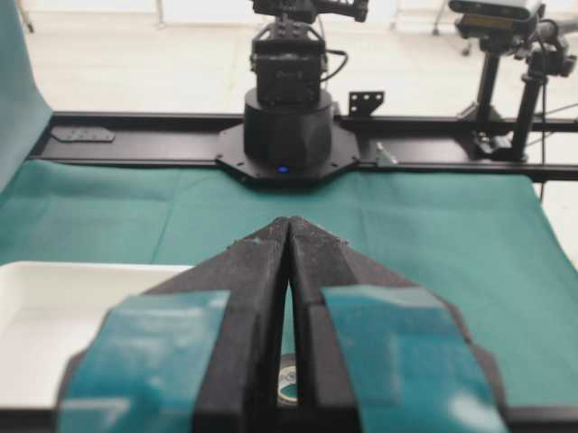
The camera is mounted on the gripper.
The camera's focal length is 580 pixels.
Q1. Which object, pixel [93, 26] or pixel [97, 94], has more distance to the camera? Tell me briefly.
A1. From the camera's viewpoint, the farther of pixel [93, 26] and pixel [97, 94] is pixel [93, 26].

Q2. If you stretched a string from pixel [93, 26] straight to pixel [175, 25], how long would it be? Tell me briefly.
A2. The segment joining pixel [93, 26] and pixel [175, 25] has a length of 2.3 ft.

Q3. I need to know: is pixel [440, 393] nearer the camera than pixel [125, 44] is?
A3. yes

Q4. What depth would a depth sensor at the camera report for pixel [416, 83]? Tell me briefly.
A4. Pixel [416, 83] has a depth from the camera of 11.6 ft.

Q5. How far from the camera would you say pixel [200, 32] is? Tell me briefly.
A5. Measured from the camera, pixel [200, 32] is 15.4 ft away.

